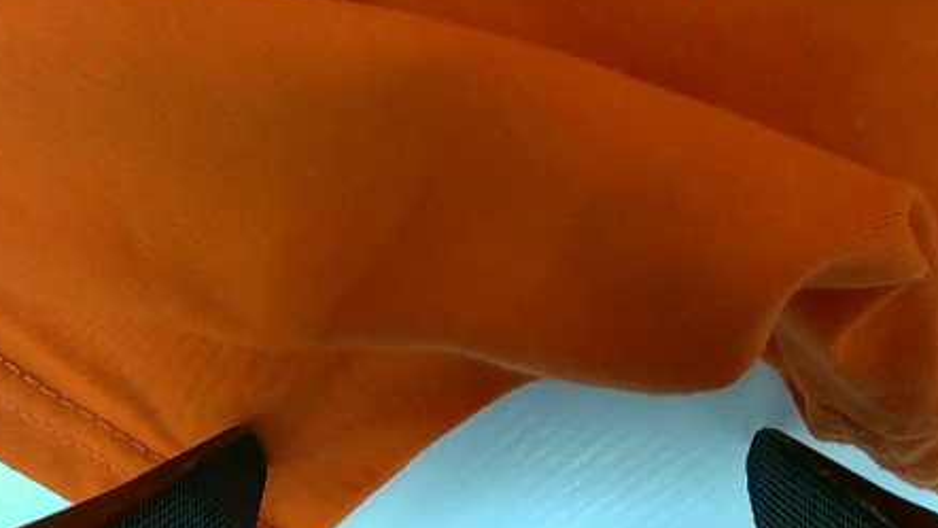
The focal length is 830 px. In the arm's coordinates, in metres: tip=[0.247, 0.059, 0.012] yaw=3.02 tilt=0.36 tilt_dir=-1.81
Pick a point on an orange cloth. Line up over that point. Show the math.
Orange cloth: pixel (325, 143)
Where the gripper would land: (498, 431)
Gap right in the image ≈ -0.022 m
Gap up in the image ≈ 0.060 m
Image right, in the arm's axes = (cos(yaw), sin(yaw)) = (cos(3.02), sin(3.02)) = (-0.993, 0.121)
Image up, in the arm's axes = (-sin(yaw), cos(yaw)) = (-0.121, -0.993)
Move = gap right * image right + gap up * image up = -0.022 * (-0.993, 0.121) + 0.060 * (-0.121, -0.993) = (0.015, -0.062) m
Goal = tip + move = (0.247, 0.059) + (0.015, -0.062) = (0.262, -0.003) m
Distance to move = sqrt(0.015^2 + (-0.062)^2) = 0.064 m
Lined up before the move (within 0.02 m)? 0.064 >= 0.02, so no
